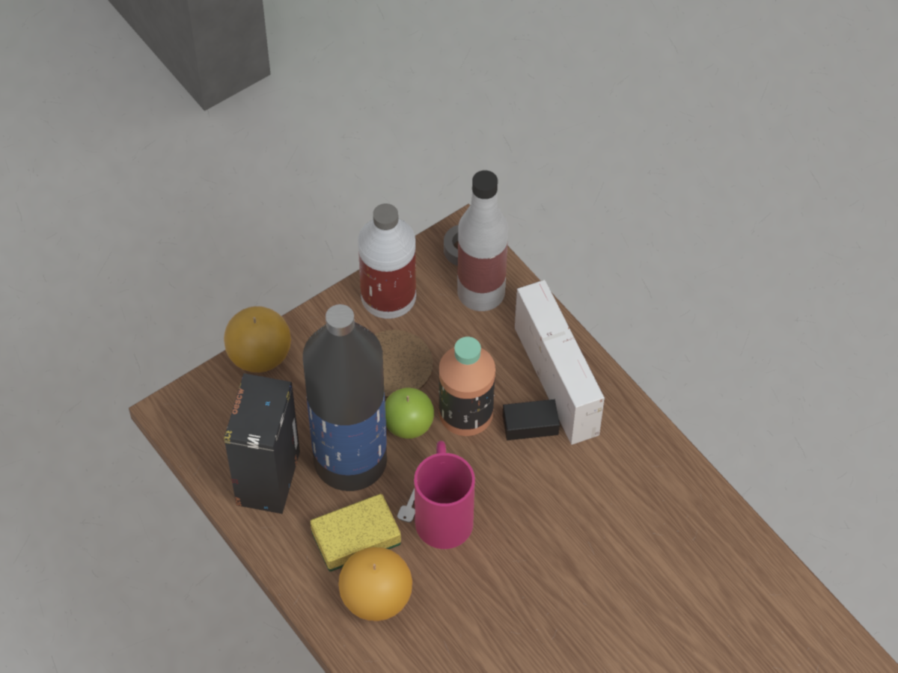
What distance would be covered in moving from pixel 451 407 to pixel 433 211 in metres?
1.212

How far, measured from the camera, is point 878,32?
3.752 meters

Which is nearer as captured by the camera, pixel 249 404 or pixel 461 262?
pixel 249 404

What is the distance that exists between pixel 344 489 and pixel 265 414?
179 mm

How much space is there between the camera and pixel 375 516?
90.67 inches

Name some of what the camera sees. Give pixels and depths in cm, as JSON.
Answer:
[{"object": "bottle", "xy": [346, 401], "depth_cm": 218.0}, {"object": "box", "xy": [263, 443], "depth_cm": 220.2}]

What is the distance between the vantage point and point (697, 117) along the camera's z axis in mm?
3639

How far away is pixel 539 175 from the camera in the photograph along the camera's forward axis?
356.6cm

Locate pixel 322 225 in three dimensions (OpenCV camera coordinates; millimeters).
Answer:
(-222, -196, 3503)

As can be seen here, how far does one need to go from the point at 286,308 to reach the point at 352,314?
130.4cm

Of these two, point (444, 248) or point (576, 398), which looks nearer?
point (576, 398)

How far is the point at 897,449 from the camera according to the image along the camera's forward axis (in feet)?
10.716

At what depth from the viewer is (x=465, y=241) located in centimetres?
238.0

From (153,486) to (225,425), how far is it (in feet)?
2.813

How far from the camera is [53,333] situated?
3.378 metres

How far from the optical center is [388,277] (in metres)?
2.409

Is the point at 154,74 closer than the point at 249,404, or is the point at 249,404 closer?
the point at 249,404

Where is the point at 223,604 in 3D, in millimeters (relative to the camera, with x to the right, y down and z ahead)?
(-352, 419, 3109)
